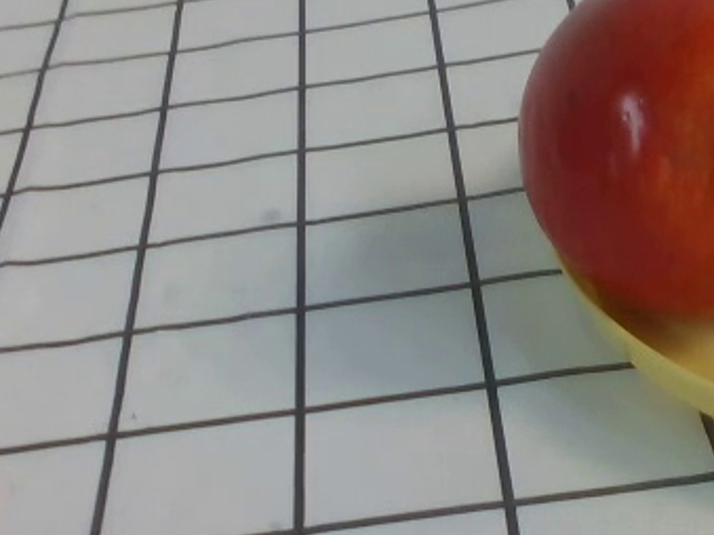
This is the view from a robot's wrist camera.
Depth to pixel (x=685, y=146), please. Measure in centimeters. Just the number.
27
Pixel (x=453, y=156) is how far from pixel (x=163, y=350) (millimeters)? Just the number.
113
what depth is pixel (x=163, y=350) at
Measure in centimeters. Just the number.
35
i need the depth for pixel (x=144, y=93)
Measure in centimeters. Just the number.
46
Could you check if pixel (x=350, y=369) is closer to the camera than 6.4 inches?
no
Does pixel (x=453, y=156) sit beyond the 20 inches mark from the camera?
no
